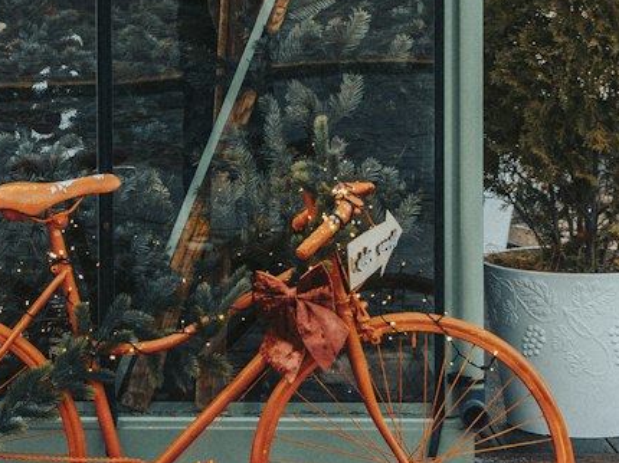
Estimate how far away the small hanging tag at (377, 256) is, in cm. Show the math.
Opposite edges: (346, 272), (402, 229)
Real size: about 17.3 cm
Size in the image = sqrt((402 - 346)^2 + (272 - 229)^2) = 71 px
Focal length: about 1880 px
Distance from the camera = focal length * real size / size in the image = 1880 * 17.3 / 71 = 458.1 cm
